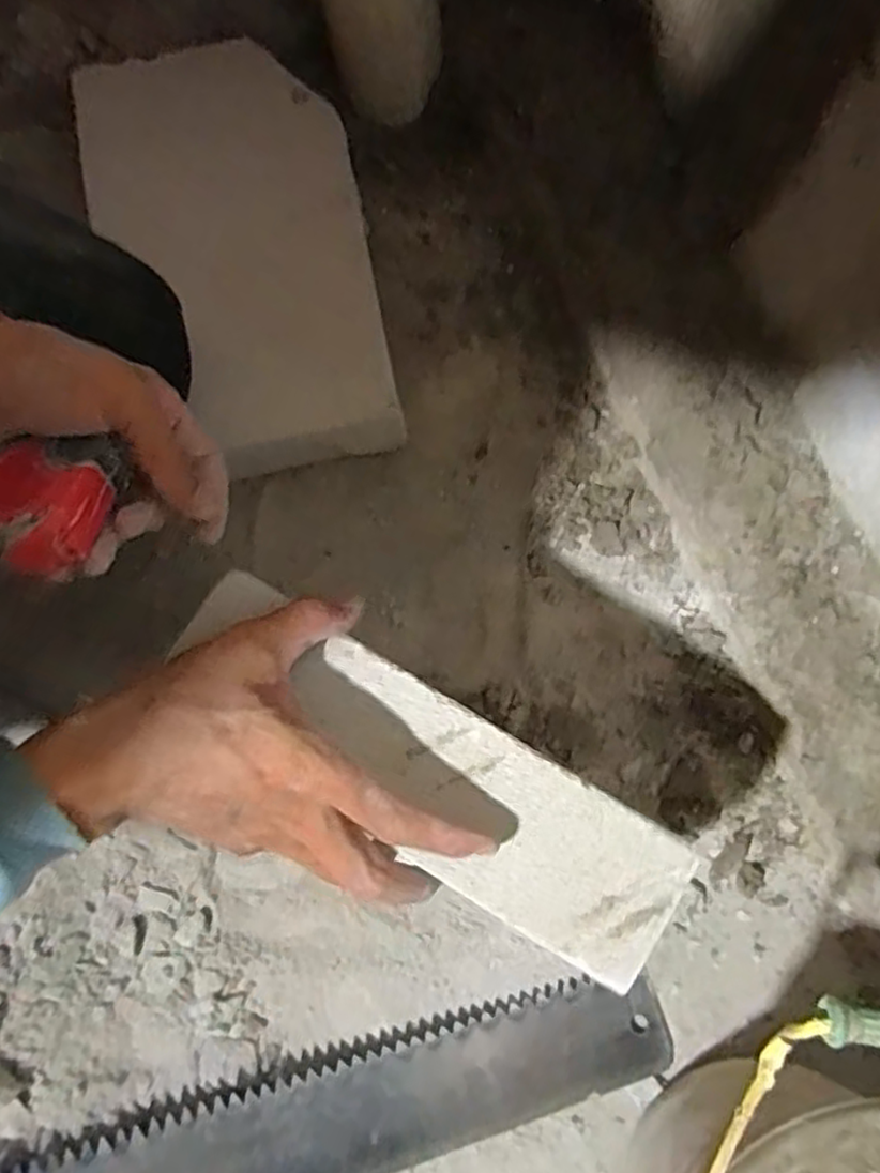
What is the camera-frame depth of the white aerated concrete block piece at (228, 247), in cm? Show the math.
Opposite edges: (189, 49), (275, 473)
True size parallel to the image plane ~ 33.4 cm
Apparent size = sqrt((275 - 189)**2 + (473 - 49)**2) = 433 px
Focal length ~ 740 px
Depth = focal length * true size / apparent size = 740 * 33.4 / 433 = 57.1 cm
